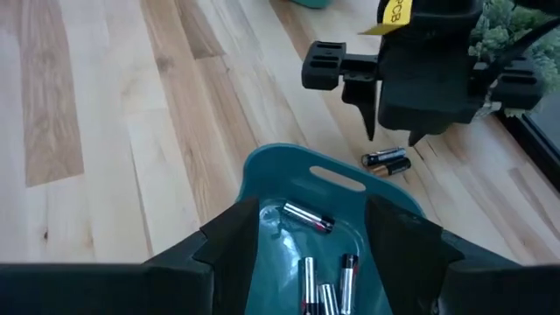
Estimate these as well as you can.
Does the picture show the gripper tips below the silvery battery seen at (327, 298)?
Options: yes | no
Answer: no
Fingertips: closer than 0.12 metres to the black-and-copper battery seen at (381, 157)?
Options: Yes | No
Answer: No
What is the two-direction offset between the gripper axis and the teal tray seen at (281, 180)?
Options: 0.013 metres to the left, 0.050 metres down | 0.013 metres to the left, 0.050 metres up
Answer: 0.013 metres to the left, 0.050 metres down
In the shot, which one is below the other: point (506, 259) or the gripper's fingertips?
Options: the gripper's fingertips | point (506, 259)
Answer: point (506, 259)
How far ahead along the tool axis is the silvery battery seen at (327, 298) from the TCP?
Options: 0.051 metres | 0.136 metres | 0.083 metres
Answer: 0.083 metres
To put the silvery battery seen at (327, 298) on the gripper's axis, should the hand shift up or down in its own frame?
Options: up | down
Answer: down
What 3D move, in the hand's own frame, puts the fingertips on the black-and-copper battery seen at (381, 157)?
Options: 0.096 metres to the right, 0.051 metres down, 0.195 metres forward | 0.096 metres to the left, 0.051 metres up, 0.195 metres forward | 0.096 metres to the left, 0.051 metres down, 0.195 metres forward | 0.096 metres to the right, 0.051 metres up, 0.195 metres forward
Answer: 0.096 metres to the right, 0.051 metres down, 0.195 metres forward
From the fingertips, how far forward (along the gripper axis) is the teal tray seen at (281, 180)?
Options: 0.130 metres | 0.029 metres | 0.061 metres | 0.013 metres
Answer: 0.130 metres
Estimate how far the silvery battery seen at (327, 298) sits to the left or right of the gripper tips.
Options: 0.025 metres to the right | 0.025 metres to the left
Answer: 0.025 metres to the right
